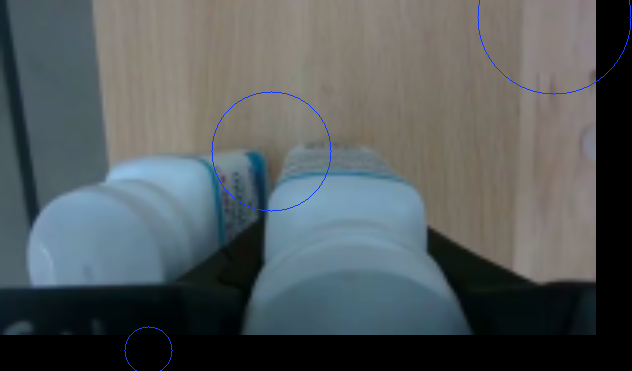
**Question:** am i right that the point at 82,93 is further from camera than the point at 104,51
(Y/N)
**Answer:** Y

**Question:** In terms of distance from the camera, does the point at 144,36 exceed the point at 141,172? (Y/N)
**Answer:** Y

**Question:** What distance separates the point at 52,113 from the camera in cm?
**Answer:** ~116.5 centimetres

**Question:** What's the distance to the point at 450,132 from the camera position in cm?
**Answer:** ~13.1 centimetres

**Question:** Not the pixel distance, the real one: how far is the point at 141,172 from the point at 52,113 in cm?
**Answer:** ~140.1 centimetres

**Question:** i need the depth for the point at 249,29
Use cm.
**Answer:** ~14.5 centimetres

